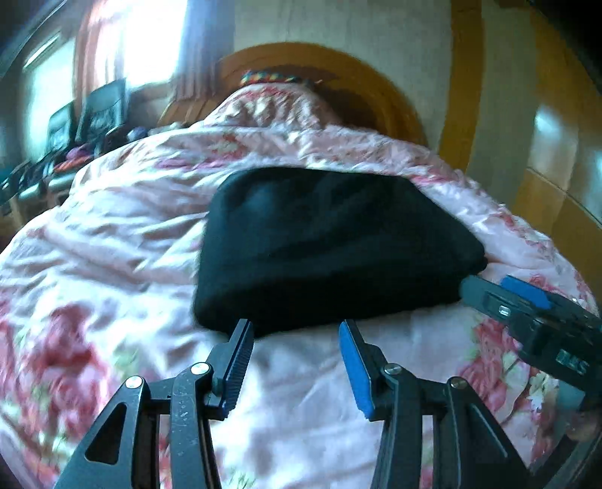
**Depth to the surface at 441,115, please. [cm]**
154.6 cm

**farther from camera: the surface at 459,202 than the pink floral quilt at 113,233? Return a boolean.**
True

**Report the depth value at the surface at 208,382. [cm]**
6.9 cm

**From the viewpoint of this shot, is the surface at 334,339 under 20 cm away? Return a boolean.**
True

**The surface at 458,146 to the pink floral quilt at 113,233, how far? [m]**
2.347 m

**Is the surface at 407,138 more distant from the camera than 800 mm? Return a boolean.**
True

